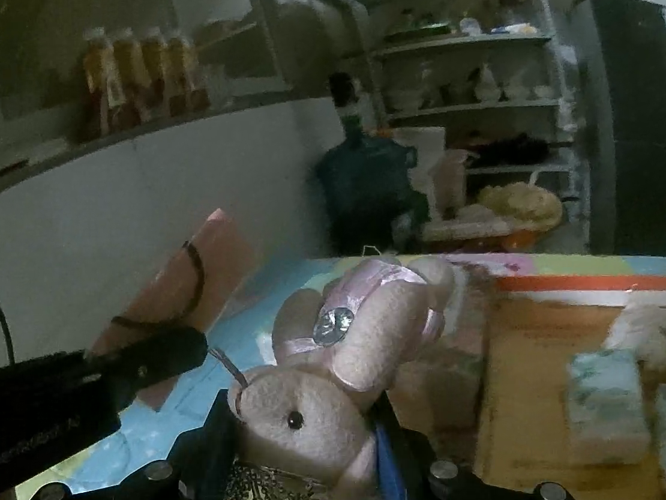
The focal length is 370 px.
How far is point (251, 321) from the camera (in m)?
0.426
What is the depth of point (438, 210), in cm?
136.4
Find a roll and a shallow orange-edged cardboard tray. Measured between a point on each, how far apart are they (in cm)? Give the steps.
Roll: at (187, 289), depth: about 16.3 cm
Shallow orange-edged cardboard tray: at (523, 373), depth: about 23.5 cm
Gap in the image plane: about 22.3 cm
Depth gap = 23.5 - 16.3 = 7.2 cm
Straight-line distance = sqrt(gap in the image plane^2 + depth gap^2) = sqrt(22.3^2 + 7.2^2) = 23.4 cm
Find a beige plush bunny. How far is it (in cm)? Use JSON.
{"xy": [313, 409], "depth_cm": 9.7}
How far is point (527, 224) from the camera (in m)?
1.036
